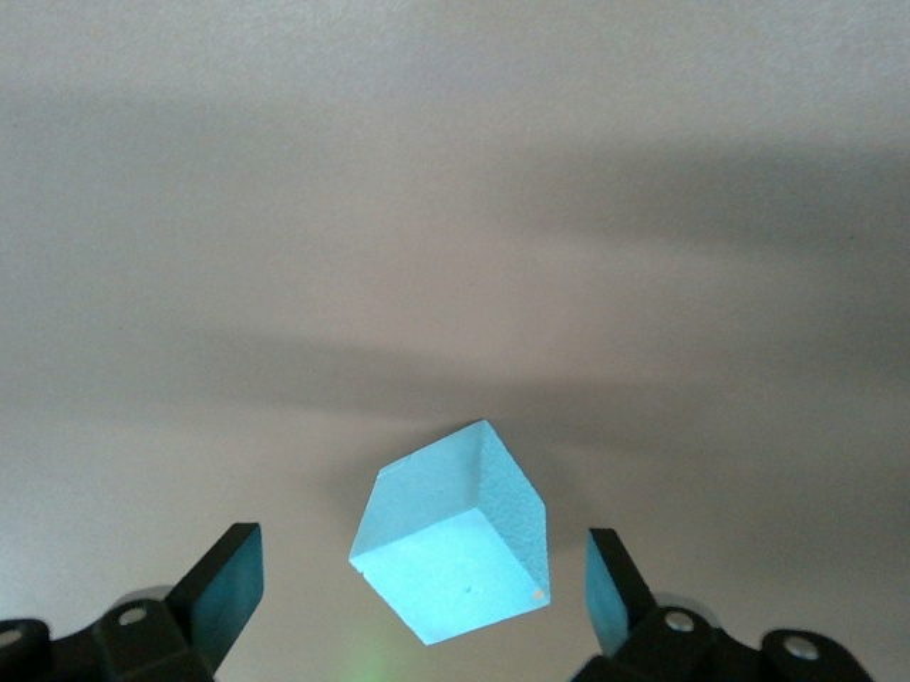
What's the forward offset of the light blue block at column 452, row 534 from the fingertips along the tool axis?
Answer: 0.036m.
